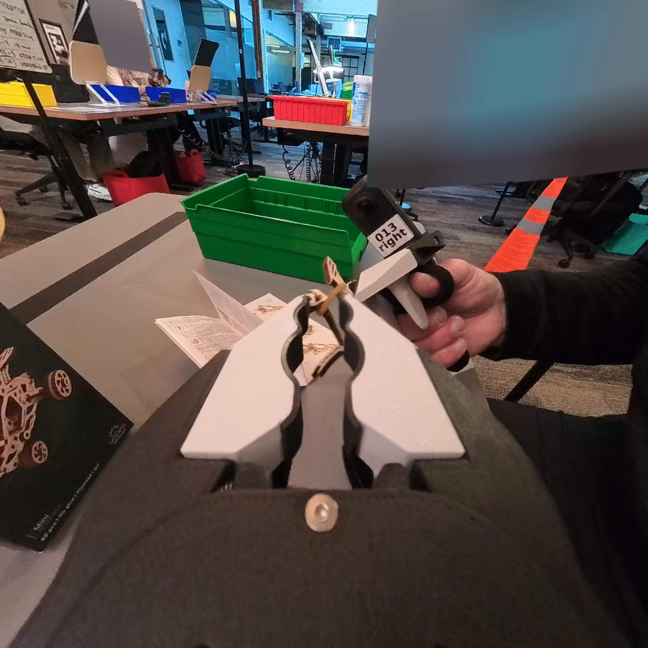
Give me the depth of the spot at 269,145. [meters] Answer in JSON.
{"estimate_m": 4.866}
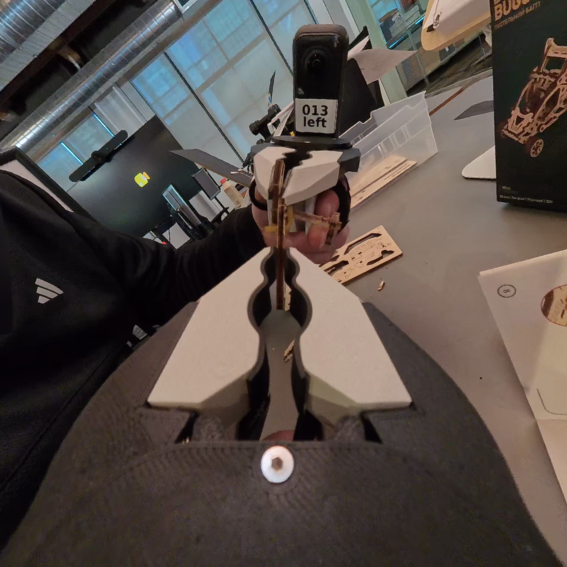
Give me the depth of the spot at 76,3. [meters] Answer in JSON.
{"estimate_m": 2.343}
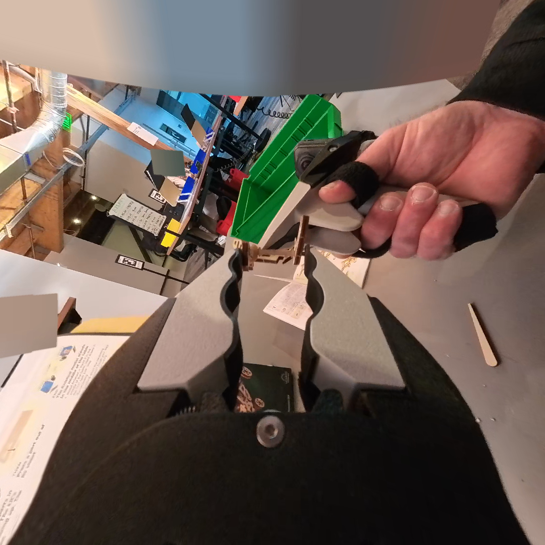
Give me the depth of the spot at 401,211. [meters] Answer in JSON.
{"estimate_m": 0.166}
